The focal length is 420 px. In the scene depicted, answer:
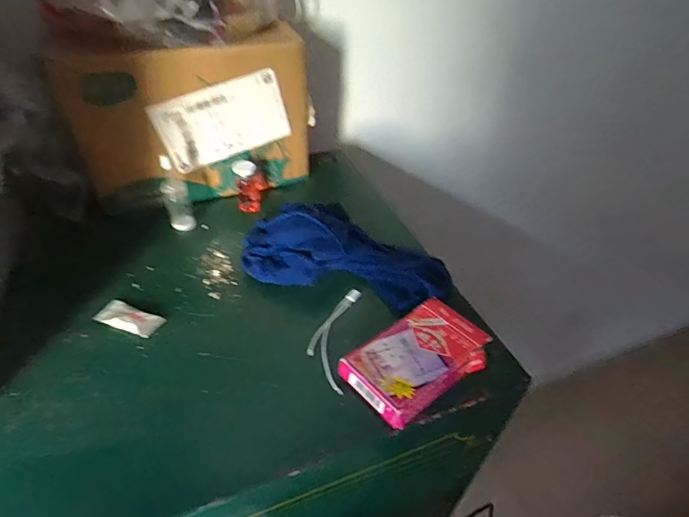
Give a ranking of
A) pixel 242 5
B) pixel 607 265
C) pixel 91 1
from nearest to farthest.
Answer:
1. pixel 91 1
2. pixel 242 5
3. pixel 607 265

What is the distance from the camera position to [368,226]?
59.9 cm

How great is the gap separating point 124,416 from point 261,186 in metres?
0.287

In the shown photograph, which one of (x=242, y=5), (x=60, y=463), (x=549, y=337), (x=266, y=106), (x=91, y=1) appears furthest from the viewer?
(x=549, y=337)

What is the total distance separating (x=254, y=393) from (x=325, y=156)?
1.173 ft

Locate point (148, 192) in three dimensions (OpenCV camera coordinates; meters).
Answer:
(-0.210, -0.071, 0.450)

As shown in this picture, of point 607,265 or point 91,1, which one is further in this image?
point 607,265

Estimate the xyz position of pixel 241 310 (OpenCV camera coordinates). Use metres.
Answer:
(-0.090, 0.046, 0.368)

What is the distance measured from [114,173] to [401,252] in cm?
30.5

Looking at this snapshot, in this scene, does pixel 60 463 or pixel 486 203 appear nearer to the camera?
pixel 60 463

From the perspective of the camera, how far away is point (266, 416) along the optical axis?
0.307 metres

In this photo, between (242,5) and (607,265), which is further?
(607,265)

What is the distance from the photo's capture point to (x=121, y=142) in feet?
1.359

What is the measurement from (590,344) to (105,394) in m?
0.972

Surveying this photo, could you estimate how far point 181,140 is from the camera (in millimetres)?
429

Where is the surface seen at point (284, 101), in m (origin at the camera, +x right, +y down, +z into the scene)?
(-0.064, -0.167, 0.445)

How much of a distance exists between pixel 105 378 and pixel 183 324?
0.224 ft

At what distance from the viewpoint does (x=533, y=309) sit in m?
0.973

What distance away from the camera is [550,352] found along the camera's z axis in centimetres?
102.5

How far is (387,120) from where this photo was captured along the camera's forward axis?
2.344ft

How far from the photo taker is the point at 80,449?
277mm

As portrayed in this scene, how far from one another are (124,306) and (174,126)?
0.183 meters

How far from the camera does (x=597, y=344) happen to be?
942mm
